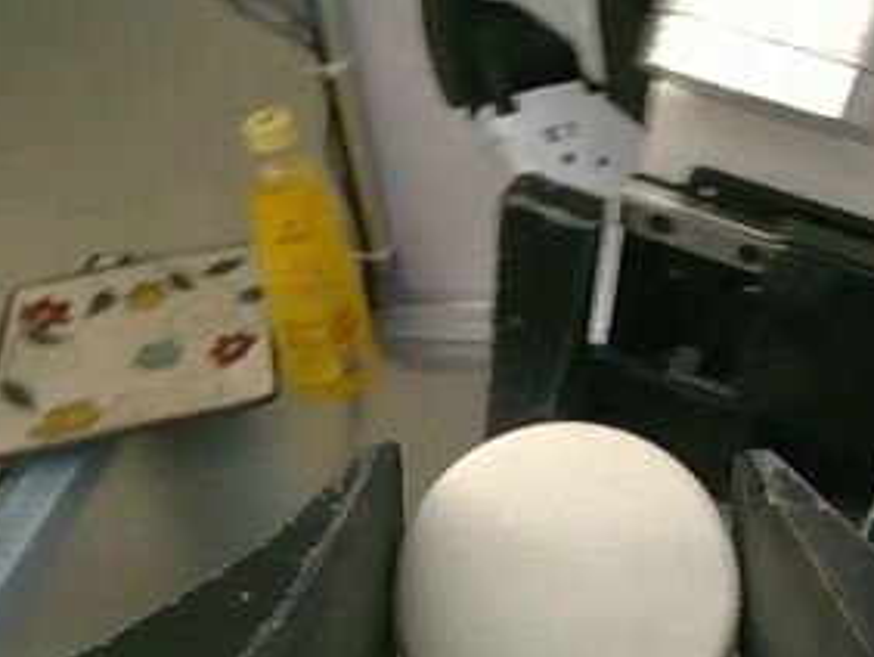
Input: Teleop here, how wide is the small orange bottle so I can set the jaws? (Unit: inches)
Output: 2.4
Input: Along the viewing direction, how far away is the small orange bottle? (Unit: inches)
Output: 32.7
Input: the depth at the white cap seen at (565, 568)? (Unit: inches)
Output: 5.5
